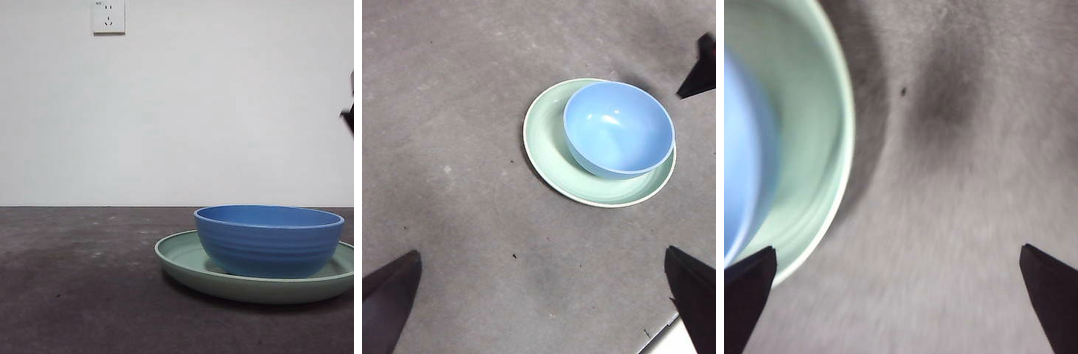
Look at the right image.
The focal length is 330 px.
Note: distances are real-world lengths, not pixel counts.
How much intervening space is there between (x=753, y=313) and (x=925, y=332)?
0.399 ft

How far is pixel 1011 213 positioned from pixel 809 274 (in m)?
0.13

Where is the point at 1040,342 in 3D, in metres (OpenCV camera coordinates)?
(0.078, 0.092, 0.187)

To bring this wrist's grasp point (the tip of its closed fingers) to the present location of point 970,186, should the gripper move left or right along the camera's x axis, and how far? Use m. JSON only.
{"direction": "right", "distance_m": 0.038}

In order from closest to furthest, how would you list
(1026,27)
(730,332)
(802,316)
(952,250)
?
(730,332)
(1026,27)
(952,250)
(802,316)

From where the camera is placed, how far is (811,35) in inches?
7.47

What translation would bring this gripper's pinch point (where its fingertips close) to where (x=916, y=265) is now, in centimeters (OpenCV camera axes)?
(0.9, 2.3, 7.2)

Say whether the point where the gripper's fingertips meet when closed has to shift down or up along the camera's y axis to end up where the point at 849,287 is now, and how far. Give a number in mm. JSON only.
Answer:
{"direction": "down", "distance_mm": 39}

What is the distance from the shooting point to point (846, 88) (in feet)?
0.55

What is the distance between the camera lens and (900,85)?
18.4cm

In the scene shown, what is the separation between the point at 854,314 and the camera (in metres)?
0.21

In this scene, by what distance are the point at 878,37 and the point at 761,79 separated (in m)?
0.07

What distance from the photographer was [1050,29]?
0.17 meters

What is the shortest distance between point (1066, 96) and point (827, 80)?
5.05 inches

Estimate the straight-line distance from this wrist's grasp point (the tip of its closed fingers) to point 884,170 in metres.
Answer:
0.08

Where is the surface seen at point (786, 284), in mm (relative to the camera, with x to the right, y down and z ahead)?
(-74, 69, 214)

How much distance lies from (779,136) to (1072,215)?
171mm

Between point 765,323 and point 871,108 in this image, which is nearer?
point 871,108

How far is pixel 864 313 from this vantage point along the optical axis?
206 millimetres

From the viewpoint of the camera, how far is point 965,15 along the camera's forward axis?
174 mm

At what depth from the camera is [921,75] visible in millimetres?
181

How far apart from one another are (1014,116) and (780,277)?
0.502ft

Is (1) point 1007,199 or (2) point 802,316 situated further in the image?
(2) point 802,316

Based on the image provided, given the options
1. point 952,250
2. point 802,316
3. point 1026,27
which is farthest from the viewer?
point 802,316

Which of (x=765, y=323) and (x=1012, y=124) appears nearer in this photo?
(x=1012, y=124)

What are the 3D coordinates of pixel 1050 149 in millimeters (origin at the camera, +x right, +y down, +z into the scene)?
(78, -14, 174)

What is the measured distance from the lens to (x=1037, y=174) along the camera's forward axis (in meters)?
0.18
